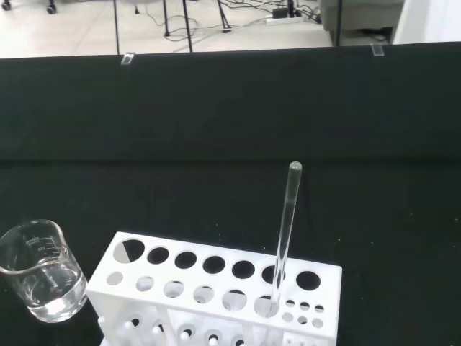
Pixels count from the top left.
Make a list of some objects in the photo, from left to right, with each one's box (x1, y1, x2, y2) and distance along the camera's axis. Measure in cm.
- glass beaker: [0, 220, 86, 323]; 48.4 cm
- white test tube rack: [86, 232, 342, 346]; 40.8 cm
- white power strip: [266, 17, 305, 26]; 265.7 cm
- black power adapter: [272, 7, 288, 19]; 268.2 cm

